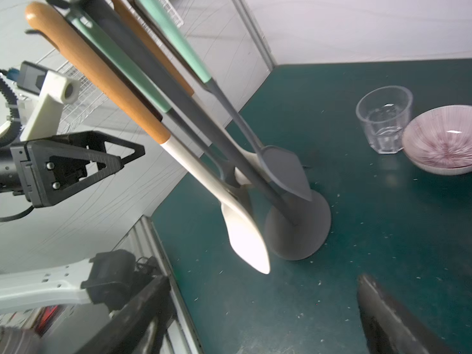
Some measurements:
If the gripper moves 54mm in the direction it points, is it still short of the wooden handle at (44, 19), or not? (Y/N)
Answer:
Y
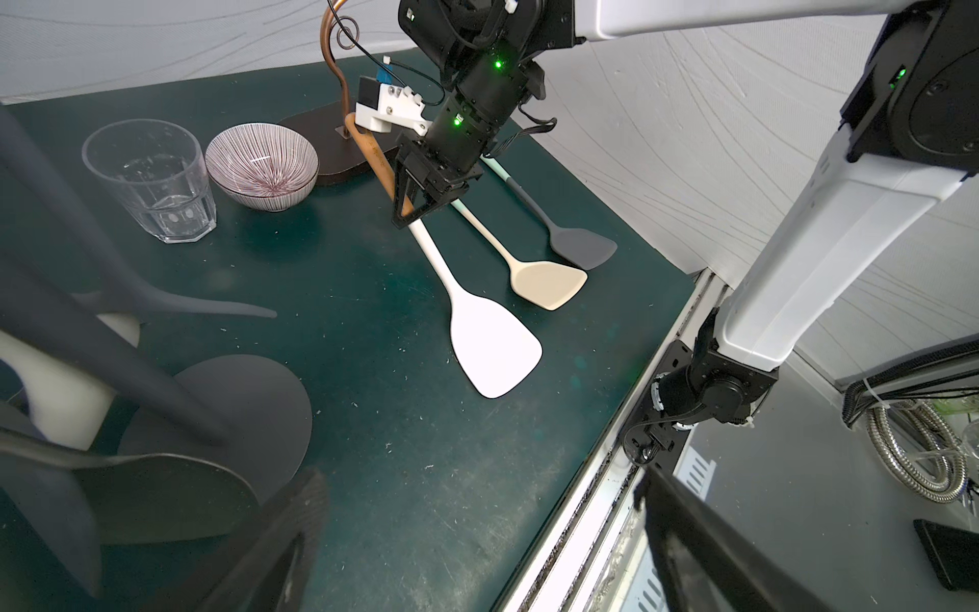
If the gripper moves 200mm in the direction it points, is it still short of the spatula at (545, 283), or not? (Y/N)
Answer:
Y
